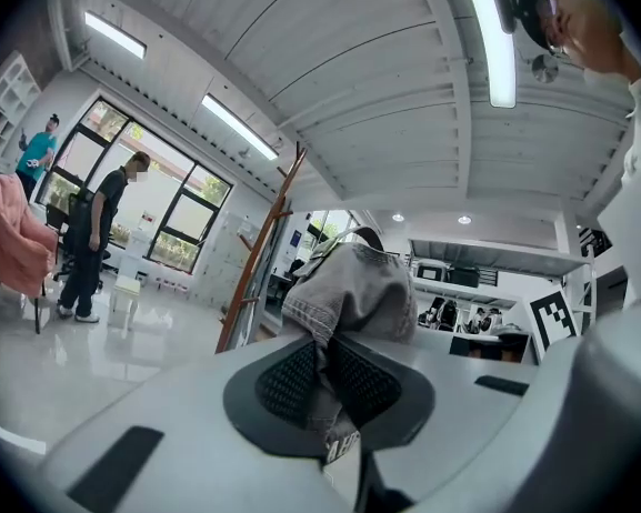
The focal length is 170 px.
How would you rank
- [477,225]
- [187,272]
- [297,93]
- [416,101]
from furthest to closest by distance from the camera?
[477,225], [187,272], [297,93], [416,101]

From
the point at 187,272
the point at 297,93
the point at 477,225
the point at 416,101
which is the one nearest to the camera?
the point at 416,101

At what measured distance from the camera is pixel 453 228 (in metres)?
5.57

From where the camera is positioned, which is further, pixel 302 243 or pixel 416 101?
pixel 302 243

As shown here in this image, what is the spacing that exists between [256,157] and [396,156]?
2.42 m

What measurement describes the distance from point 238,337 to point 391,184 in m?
2.70

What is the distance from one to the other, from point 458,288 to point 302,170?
2.81 metres

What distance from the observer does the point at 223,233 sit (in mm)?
2857

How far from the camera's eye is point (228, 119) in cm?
147.1

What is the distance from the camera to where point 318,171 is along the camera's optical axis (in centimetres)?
236.3

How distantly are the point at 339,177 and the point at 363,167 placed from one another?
526 mm

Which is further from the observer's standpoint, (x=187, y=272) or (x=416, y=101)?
(x=187, y=272)

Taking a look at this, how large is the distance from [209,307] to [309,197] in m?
3.02

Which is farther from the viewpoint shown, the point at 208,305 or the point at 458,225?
the point at 458,225

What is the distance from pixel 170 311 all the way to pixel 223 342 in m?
2.31

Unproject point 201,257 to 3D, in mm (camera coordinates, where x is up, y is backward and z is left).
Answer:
(-36, -2808, 2262)

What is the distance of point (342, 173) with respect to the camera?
2.52 meters

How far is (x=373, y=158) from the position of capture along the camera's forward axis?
1.99 metres

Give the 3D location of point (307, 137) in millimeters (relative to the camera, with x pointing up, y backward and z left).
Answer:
(1639, -1977, 185)

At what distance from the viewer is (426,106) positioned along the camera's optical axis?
1062 millimetres

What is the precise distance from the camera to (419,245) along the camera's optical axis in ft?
5.47

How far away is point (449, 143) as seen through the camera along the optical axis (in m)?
1.32

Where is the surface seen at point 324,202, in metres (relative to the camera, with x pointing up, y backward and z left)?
(1.068, -3.201, -0.088)
